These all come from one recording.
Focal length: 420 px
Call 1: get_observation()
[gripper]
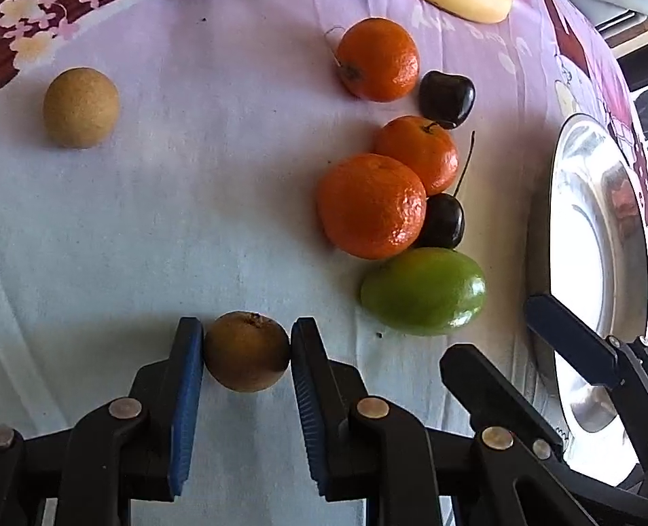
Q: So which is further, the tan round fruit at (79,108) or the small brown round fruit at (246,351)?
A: The small brown round fruit, I'd say.
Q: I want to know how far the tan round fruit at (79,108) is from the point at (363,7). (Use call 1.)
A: My estimate is 11.8 cm.
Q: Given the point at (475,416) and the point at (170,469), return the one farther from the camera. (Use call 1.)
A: The point at (475,416), I'd say.
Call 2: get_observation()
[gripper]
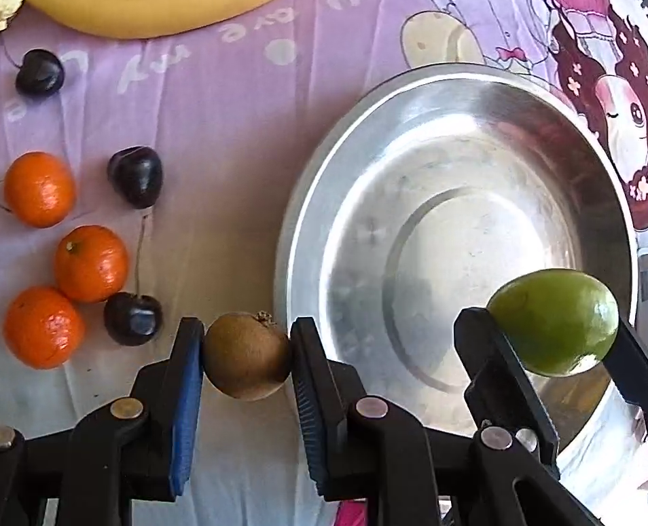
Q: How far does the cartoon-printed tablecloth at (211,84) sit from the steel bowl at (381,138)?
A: About 8.9 cm, straight-line.
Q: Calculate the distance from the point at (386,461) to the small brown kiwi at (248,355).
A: Just about 4.8 cm.
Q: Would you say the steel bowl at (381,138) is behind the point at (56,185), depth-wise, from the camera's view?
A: Yes.
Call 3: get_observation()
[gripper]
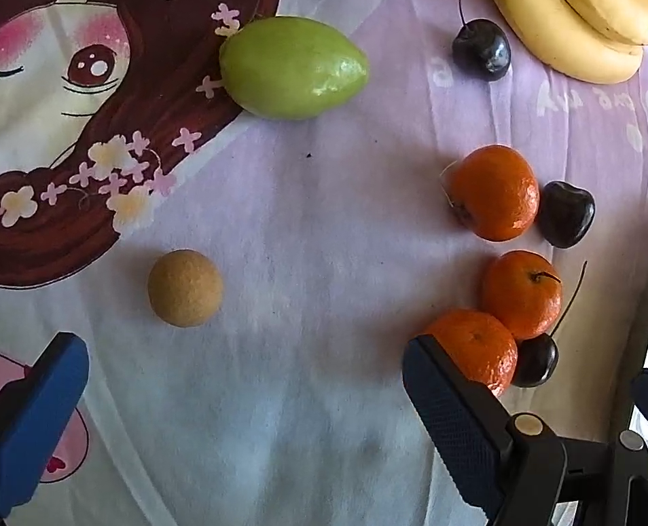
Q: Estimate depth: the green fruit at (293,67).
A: Roughly 10.6 cm from the viewpoint.
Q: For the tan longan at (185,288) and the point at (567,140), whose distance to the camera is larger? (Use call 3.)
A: The point at (567,140) is further.
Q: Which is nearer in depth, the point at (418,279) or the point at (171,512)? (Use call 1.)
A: The point at (171,512) is closer to the camera.
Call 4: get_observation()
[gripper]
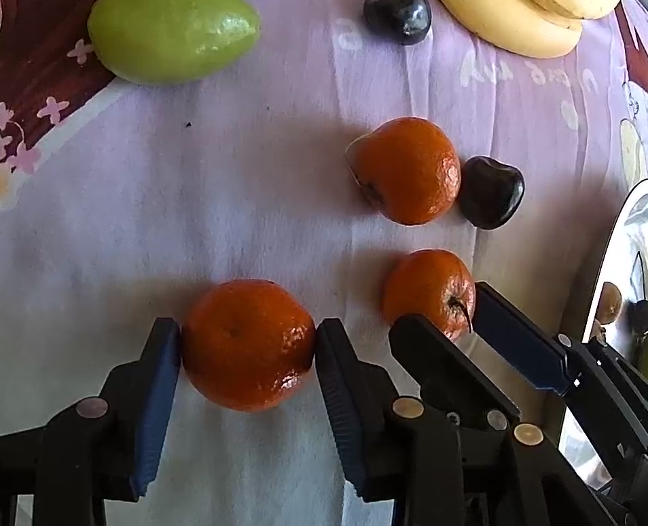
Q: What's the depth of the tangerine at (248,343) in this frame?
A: 9.8 cm from the camera.
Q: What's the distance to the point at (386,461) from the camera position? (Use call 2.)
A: Depth: 6.8 cm.
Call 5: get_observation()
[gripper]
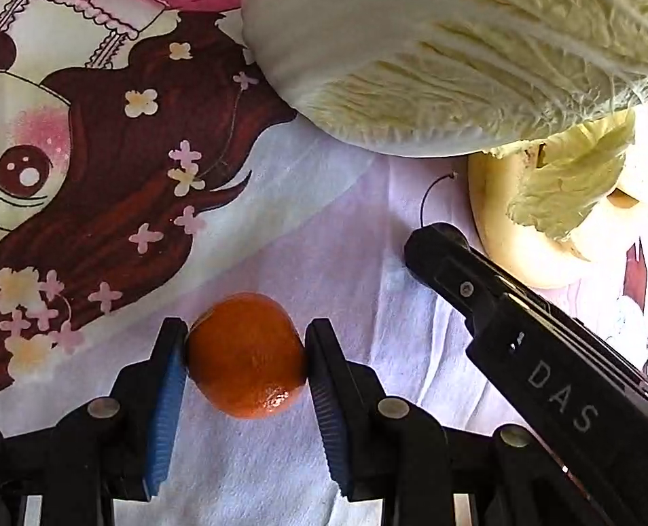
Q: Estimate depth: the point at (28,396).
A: The camera is 10.9 cm from the point at (28,396).
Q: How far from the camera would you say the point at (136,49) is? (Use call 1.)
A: Close to 9.6 cm.
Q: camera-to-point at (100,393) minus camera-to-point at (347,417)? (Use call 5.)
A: Roughly 3.6 cm.
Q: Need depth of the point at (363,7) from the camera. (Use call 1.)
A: 14.2 cm, roughly.
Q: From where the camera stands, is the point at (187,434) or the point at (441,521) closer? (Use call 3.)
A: Pretty sure it's the point at (187,434).
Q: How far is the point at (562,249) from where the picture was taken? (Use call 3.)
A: 15.3 cm from the camera.
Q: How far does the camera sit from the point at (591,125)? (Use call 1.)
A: 19.6 cm.
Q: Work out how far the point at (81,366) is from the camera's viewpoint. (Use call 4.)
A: About 9.5 cm from the camera.
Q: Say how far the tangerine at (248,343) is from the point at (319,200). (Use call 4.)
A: They're about 4.7 cm apart.
